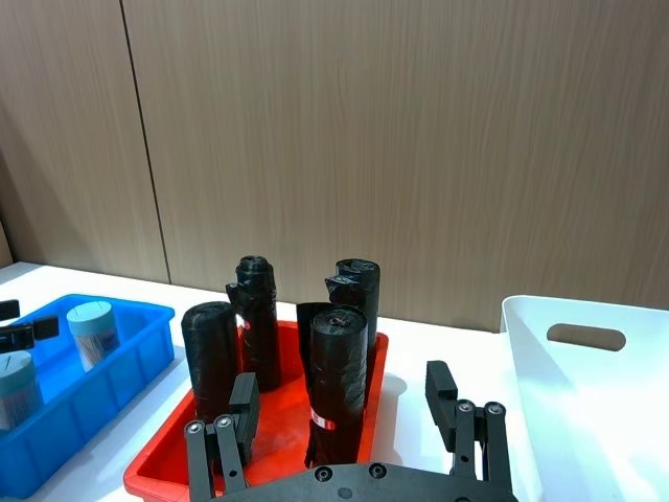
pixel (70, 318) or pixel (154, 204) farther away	pixel (154, 204)
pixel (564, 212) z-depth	51.6cm
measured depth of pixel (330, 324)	31.9cm
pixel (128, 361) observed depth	46.4cm
